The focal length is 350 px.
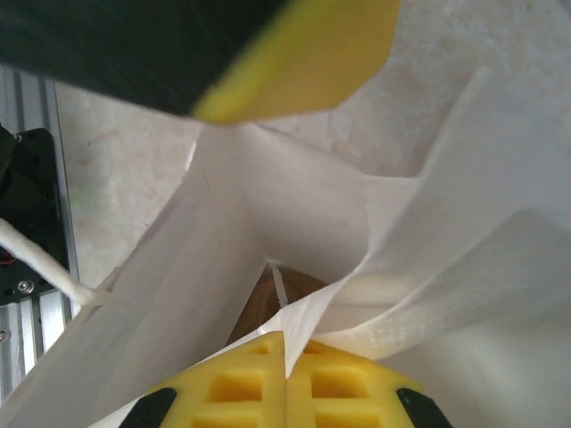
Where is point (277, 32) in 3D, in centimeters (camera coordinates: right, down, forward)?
(-0.1, -2.2, 4.1)

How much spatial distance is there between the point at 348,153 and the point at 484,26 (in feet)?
0.955

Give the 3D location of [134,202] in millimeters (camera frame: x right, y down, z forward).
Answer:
(-168, -17, 389)

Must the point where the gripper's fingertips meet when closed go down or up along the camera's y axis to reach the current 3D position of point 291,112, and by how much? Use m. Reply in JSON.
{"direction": "up", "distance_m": 0.053}

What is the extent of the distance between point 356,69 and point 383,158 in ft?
1.205

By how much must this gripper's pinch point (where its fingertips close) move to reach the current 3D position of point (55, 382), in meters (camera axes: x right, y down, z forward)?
(-0.064, 0.011, 0.003)

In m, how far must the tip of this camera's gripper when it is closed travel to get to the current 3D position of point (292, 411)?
0.035

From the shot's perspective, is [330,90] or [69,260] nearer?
[330,90]

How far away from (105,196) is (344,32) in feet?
1.321

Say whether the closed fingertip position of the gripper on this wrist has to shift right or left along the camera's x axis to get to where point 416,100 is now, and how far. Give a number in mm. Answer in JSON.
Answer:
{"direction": "right", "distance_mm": 164}

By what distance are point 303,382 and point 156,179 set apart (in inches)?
14.70

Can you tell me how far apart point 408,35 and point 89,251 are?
1.593 ft

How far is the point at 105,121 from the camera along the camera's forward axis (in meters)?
0.427

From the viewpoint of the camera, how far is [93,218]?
382 mm

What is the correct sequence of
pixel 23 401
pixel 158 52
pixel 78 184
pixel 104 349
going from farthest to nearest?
pixel 78 184
pixel 104 349
pixel 23 401
pixel 158 52

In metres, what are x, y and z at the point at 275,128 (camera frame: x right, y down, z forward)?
(-0.013, -0.107, 0.422)

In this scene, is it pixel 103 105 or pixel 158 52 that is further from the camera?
pixel 103 105

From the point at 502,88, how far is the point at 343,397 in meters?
0.503

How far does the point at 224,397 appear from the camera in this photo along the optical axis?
72mm

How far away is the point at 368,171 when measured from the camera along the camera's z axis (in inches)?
15.89

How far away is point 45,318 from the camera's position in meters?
0.344

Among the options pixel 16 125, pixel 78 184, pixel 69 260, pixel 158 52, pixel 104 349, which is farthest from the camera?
pixel 16 125

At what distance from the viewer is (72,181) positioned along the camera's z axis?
0.398 meters

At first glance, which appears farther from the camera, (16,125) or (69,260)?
(16,125)

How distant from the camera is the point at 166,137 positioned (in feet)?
1.375

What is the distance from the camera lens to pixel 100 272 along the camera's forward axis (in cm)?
36.1

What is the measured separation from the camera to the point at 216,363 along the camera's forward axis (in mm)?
74
